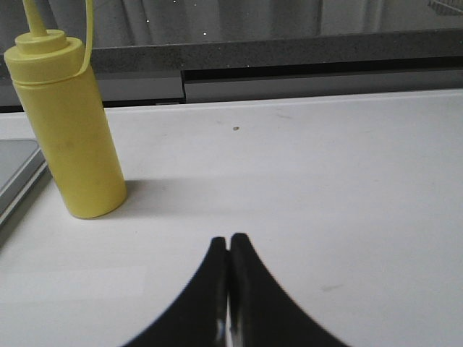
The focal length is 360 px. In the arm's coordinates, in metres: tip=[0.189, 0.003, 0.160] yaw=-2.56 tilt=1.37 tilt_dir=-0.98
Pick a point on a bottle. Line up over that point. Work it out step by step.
Bottle: at (67, 130)
Where the gripper would land: below the picture
Offset right in the picture ≈ -0.138 m
Offset up in the picture ≈ 0.184 m
Picture right, in the arm's axes = (cos(yaw), sin(yaw)) = (cos(-2.56), sin(-2.56)) = (-0.836, -0.549)
Picture up, in the arm's axes = (-sin(yaw), cos(yaw)) = (0.549, -0.836)
Move = offset right × picture right + offset up × picture up = -0.138 × (-0.836, -0.549) + 0.184 × (0.549, -0.836) = (0.216, -0.078) m
Target = tip + move = (0.189, 0.003) + (0.216, -0.078) = (0.405, -0.075) m
Distance to move = √(0.216² + (-0.078)²) = 0.230 m
Lined up before moving (within 0.02 m)? 0.230 ≥ 0.02, so no
